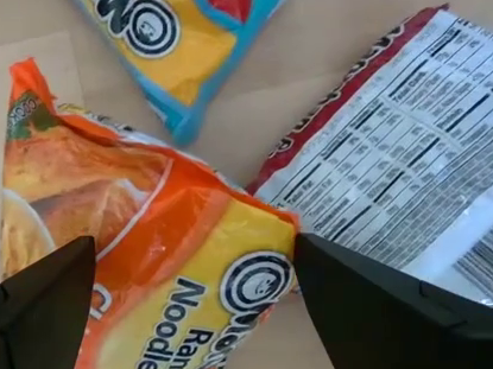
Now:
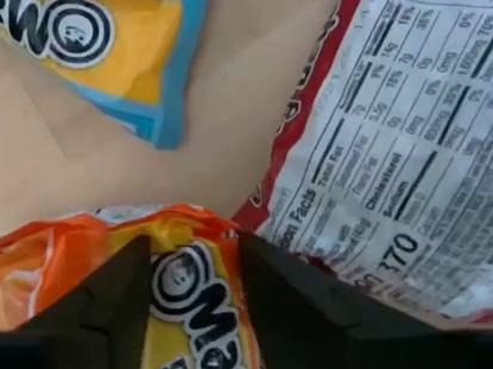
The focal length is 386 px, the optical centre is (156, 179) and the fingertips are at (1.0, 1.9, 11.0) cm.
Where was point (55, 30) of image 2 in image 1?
[134, 20]
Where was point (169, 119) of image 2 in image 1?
[192, 121]
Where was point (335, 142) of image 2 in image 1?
[309, 177]
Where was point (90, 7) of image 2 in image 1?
[166, 14]
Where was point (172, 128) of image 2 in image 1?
[192, 129]
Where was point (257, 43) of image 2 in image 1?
[270, 89]
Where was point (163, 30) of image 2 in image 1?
[216, 54]
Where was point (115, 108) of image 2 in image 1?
[157, 97]
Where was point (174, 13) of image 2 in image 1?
[228, 45]
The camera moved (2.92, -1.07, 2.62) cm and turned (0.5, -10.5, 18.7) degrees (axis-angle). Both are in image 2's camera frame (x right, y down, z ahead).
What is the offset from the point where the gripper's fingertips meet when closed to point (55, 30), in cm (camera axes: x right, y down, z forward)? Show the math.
Match in image 1: (134, 20)
Lens distortion: small
With the camera's turn undone = (134, 20) rotated by (-0.5, 10.5, -18.7) degrees = (155, 29)
Shift in x = 155 − 55 = 100 px
Pixels from centre = 155 − 156 = -1 px
Depth = (focal length × move right − pixels from centre × move ahead) / shift = (386 × 2.92 − (-1) × 2.62) / 100 = (1127.12 − (-2.62)) / 100 = 1129.74 / 100 = 11.3 cm
Right of the camera = (x − centre x) × depth / focal length = (55 − 156) × 11.3 / 386 = -3.0 cm
Down from the camera = (y − centre y) × depth / focal length = (30 − 179) × 11.3 / 386 = -4.4 cm
From the fingertips = (right, down, depth) − fingertips = (-3.0, -4.4, 11.3) − (1.0, 1.9, 11.0) = (-4.0, -6.3, 0.3) cm
Is that point where the fingertips would close? no
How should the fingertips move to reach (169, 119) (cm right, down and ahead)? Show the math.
Match in image 1: (192, 121)
Lens distortion: small
With the camera's turn undone = (192, 121) rotated by (-0.5, 10.5, -18.7) degrees = (243, 102)
Shift in x = 243 − 169 = 74 px
Pixels from centre = 243 − 156 = 87 px
Depth = (focal length × move right − pixels from centre × move ahead) / shift = (386 × 2.92 − 87 × 2.62) / 74 = (1127.12 − 227.94) / 74 = 899.18 / 74 = 12.2 cm
Right of the camera = (x − centre x) × depth / focal length = (169 − 156) × 12.2 / 386 = 0.4 cm
Down from the camera = (y − centre y) × depth / focal length = (119 − 179) × 12.2 / 386 = -1.9 cm
From the fingertips = (right, down, depth) − fingertips = (0.4, -1.9, 12.2) − (1.0, 1.9, 11.0) = (-0.6, -3.8, 1.2) cm
Is that point where the fingertips would close? no
